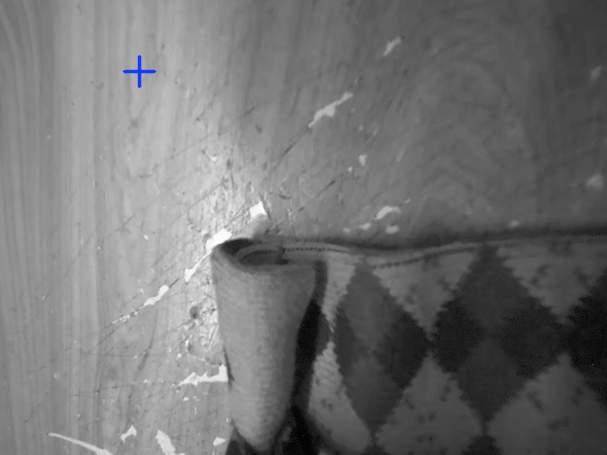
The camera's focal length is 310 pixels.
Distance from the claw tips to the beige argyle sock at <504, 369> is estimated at 66 millimeters.
